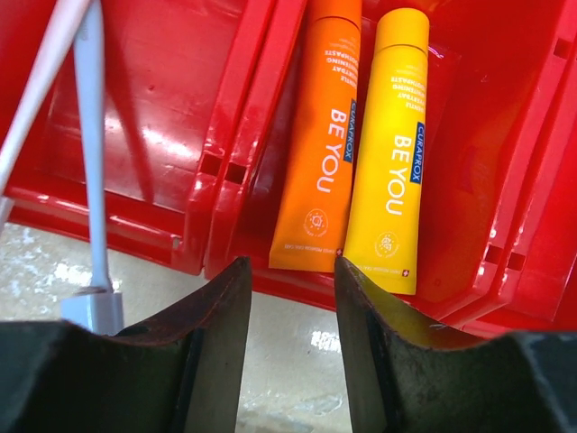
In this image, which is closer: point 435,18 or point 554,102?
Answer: Going with point 554,102.
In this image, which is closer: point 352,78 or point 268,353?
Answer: Going with point 352,78.
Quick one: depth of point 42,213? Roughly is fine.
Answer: Approximately 0.17 m.
